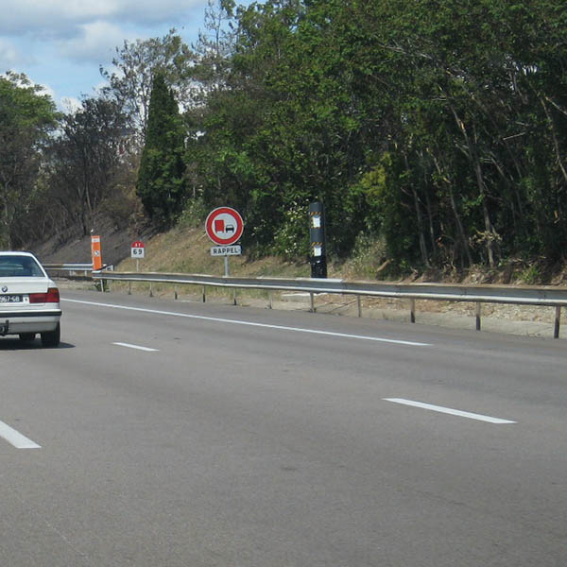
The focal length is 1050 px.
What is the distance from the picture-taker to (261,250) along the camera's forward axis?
48250mm

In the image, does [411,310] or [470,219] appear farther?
[470,219]

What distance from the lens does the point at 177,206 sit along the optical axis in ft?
204

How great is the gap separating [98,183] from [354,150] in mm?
32682

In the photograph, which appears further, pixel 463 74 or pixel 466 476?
pixel 463 74

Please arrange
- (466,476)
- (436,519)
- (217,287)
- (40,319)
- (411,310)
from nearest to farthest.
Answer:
(436,519) → (466,476) → (40,319) → (411,310) → (217,287)

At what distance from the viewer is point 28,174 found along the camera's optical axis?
7200 centimetres

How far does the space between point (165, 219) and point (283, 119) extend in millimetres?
23906

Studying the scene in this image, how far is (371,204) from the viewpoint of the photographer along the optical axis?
36688mm

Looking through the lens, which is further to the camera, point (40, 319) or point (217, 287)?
point (217, 287)

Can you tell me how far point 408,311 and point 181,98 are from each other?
136 ft

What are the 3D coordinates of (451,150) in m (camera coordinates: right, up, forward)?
(4.86, 3.85, 30.50)

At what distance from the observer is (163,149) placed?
197 ft

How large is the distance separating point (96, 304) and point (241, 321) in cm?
919

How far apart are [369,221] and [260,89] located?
11.5 m

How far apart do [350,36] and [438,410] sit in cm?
2008

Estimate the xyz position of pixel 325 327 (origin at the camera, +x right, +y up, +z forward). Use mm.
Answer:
(846, -884, 21156)

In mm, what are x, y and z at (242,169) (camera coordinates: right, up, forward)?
(-1713, 4746, 43844)

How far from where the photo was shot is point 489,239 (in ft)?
97.8

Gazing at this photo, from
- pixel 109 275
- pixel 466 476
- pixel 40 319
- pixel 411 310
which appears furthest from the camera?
pixel 109 275

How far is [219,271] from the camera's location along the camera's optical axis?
4953cm

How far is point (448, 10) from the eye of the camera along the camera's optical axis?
1008 inches

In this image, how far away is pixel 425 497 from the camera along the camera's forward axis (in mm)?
6457
